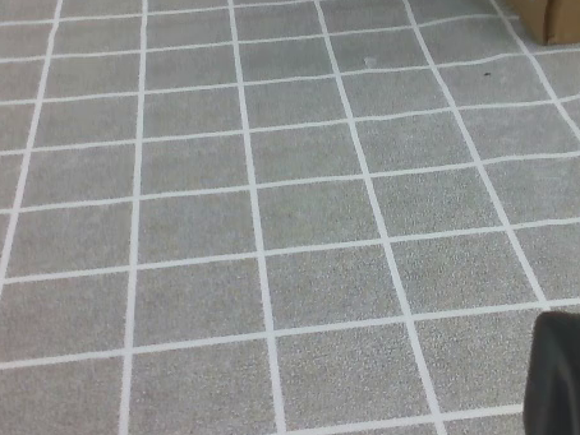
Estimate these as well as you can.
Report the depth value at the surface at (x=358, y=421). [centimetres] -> approx. 23.9 cm
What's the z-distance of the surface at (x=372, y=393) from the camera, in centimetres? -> approx. 24.6 cm
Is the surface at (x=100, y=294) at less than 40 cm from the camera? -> yes
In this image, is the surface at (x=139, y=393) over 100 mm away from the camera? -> yes
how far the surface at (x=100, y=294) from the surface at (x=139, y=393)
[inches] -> approx. 1.9 in
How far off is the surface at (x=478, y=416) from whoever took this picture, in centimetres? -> approx. 23.9 cm
